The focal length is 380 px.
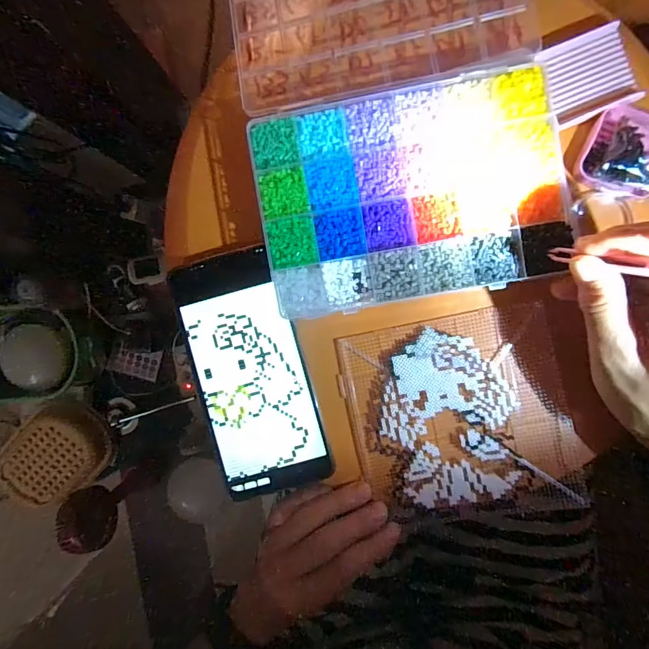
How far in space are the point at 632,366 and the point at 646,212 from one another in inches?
4.43

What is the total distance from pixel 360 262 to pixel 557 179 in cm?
13.0

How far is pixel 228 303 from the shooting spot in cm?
26.0

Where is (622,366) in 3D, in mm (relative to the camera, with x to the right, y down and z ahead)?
(159, 22, 203)

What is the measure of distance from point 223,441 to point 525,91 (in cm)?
29.7

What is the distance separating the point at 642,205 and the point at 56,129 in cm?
55.4

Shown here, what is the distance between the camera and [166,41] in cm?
67.5

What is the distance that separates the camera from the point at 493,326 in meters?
0.264

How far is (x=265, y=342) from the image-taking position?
261mm

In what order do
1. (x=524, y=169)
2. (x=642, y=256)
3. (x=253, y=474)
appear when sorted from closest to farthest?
1. (x=642, y=256)
2. (x=524, y=169)
3. (x=253, y=474)

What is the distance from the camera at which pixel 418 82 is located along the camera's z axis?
24.1cm

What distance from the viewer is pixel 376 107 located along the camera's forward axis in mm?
241

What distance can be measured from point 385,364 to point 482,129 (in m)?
0.163

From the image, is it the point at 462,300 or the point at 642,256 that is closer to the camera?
the point at 642,256

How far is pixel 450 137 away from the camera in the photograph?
239 millimetres

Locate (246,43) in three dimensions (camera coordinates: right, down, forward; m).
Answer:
(-0.053, -0.190, 0.257)

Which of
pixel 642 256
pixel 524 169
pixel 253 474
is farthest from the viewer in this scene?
pixel 253 474

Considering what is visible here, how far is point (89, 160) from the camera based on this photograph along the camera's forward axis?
0.474 metres

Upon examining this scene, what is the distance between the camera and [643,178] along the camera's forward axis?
9.20 inches

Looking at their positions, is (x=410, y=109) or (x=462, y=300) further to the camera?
(x=462, y=300)

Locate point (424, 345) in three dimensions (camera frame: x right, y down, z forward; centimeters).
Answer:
(6.9, 1.4, 26.2)

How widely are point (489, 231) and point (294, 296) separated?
13.1 centimetres
